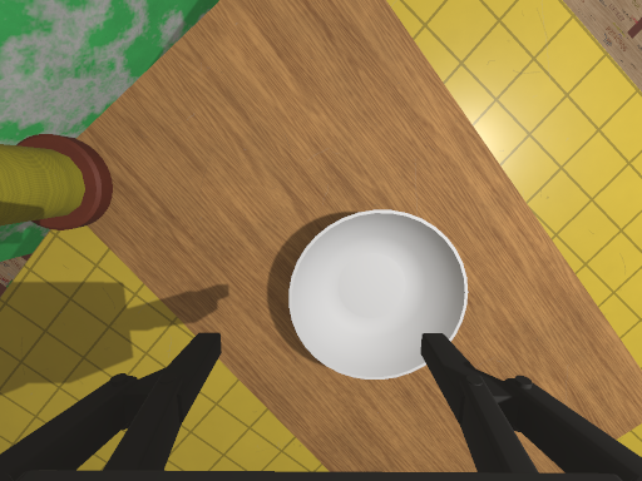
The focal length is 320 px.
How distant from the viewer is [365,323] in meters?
0.350

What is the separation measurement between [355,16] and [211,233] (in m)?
0.249

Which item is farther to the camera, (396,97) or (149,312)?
(149,312)

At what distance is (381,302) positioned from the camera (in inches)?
13.62

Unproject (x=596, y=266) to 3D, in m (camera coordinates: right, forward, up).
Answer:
(0.298, 0.347, -0.028)

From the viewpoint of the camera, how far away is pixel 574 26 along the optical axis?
0.302 m

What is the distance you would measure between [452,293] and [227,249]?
23.2 centimetres

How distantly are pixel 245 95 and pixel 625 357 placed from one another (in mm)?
506

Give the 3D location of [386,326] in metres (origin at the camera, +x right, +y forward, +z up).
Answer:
(0.072, 0.349, -0.094)

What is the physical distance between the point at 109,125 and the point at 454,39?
1.113 ft

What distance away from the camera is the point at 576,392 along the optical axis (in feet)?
1.234

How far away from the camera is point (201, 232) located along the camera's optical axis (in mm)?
332

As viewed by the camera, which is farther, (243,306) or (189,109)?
(243,306)

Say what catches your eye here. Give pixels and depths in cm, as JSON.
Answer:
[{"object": "bowl", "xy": [376, 293], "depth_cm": 34.4}]

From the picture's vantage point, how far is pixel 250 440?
38.1 cm

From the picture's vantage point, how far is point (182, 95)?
30.6 cm

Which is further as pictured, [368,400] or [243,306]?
[368,400]

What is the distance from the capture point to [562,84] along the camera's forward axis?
311 millimetres
